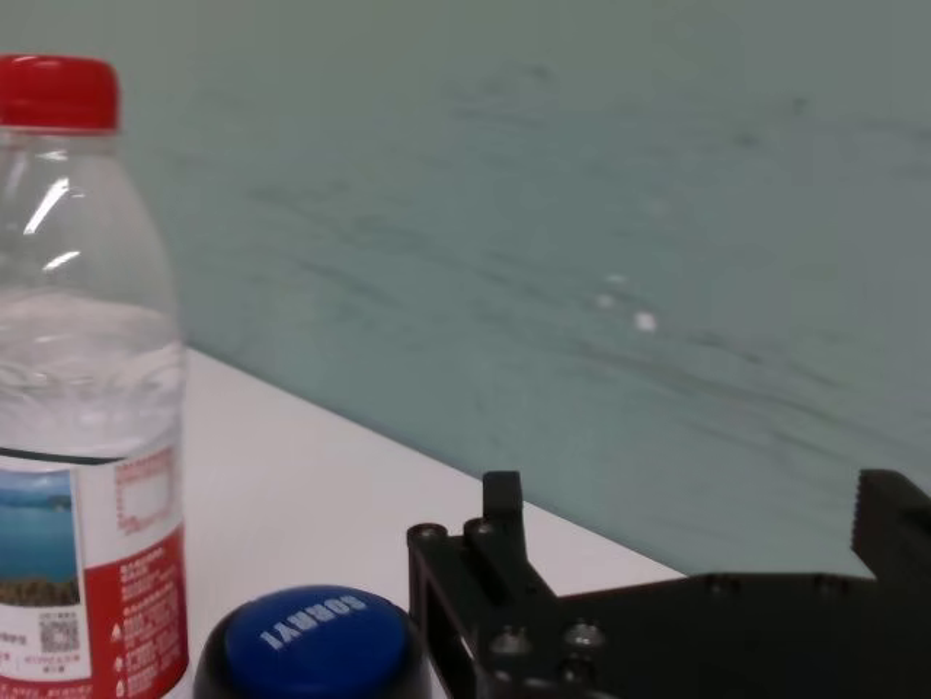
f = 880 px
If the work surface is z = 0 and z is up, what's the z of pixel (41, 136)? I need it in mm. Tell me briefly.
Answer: It's 217 millimetres up.
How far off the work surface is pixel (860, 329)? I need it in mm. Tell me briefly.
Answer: It's 142 millimetres up.
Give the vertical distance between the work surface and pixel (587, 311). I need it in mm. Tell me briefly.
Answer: It's 121 millimetres up.
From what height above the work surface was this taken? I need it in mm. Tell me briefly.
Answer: It's 237 millimetres up.
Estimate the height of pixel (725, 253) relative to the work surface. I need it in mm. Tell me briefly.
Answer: It's 165 millimetres up.
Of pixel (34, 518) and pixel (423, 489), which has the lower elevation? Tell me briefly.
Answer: Pixel (423, 489) is lower.
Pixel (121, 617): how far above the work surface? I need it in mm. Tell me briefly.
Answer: It's 82 millimetres up.
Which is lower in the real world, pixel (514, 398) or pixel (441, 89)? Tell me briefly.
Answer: It's pixel (514, 398).
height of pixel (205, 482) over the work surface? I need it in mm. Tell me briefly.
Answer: Its height is 0 millimetres.
